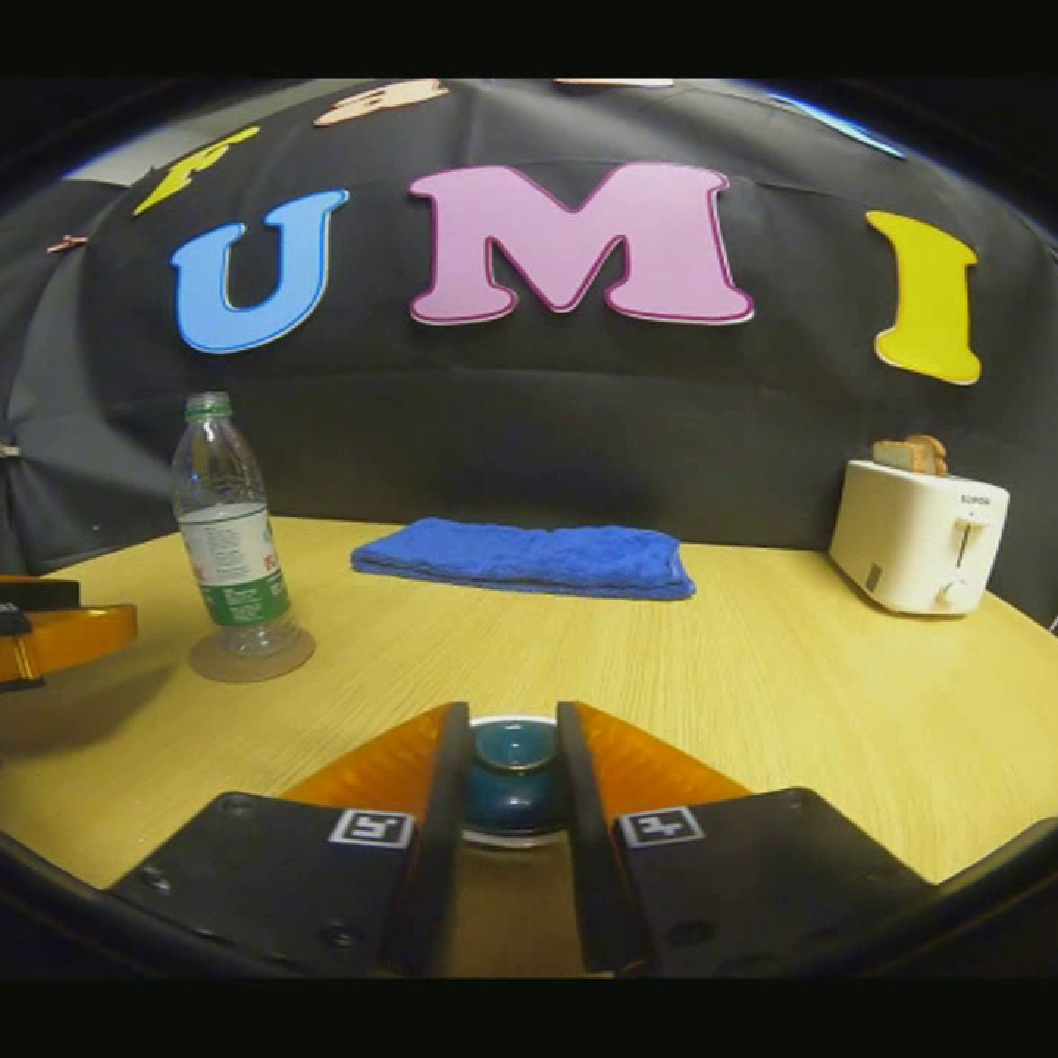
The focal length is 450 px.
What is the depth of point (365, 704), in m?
0.24
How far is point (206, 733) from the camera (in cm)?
19.4
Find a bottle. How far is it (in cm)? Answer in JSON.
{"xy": [218, 494], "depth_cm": 22.4}
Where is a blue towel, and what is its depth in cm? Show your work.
Pixel: (616, 563)
Edges: (353, 551), (680, 564)
Apparent size = √((680 - 353)² + (564 - 551)²) = 327 px
Actual size ≈ 34.0 cm
Distance = focal length × actual size / apparent size = 450 × 34.0 / 327 = 46.8 cm
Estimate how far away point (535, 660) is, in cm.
30.1
